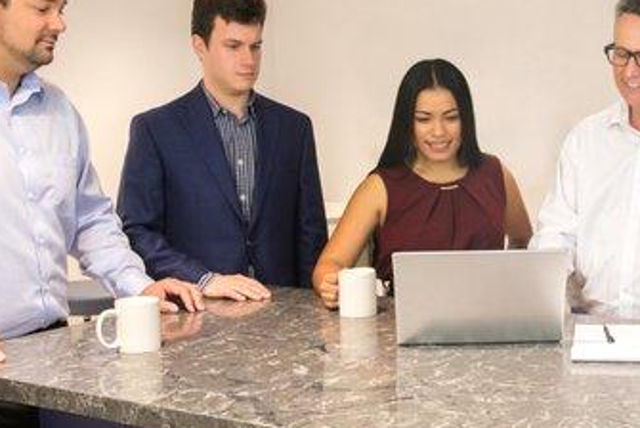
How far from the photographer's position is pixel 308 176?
2918 mm

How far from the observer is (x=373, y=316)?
2.19 meters

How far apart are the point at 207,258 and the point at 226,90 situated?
44 centimetres

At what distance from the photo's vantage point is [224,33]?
271cm

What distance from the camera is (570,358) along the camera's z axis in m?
1.76

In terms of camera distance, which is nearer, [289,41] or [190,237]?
[190,237]

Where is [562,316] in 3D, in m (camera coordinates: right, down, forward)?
(0.43, 0.18, 1.86)

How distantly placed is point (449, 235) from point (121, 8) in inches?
98.4

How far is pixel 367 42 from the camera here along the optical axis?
524 centimetres

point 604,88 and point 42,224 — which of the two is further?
point 604,88

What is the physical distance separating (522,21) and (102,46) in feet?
6.11

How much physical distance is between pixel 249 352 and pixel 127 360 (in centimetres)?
21

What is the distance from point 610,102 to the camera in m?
4.51

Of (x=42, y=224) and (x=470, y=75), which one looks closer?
(x=42, y=224)

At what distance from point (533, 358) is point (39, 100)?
1214 mm

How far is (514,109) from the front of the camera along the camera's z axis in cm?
481

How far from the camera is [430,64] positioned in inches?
103

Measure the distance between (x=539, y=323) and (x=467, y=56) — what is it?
3225 mm

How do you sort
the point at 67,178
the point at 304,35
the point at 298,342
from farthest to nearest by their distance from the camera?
the point at 304,35
the point at 67,178
the point at 298,342

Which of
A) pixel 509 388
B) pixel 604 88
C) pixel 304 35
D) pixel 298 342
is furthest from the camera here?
pixel 304 35

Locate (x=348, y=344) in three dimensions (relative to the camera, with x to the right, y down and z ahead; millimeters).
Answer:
(53, 238, 1938)

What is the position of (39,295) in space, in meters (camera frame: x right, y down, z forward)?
(-0.58, 0.17, 2.28)

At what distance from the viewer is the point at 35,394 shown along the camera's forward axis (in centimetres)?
176
